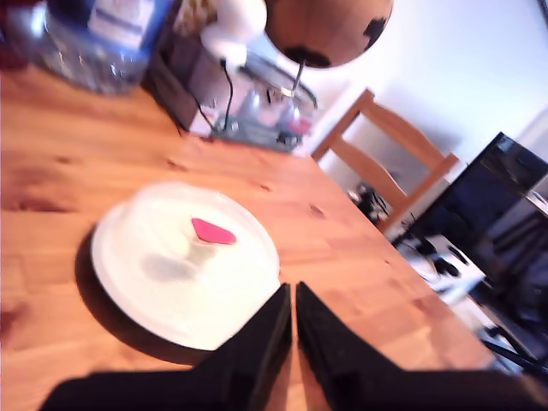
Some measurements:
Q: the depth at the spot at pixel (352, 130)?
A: About 1214 millimetres.
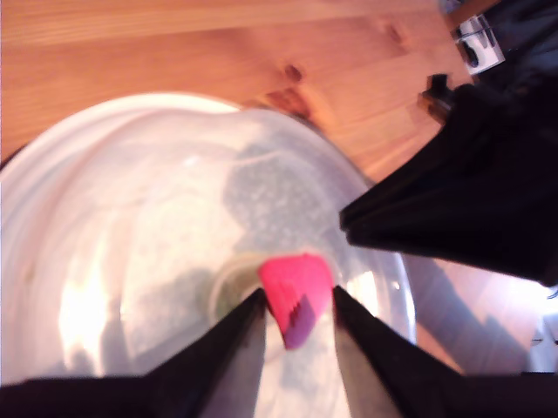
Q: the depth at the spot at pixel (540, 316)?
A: About 444 millimetres.
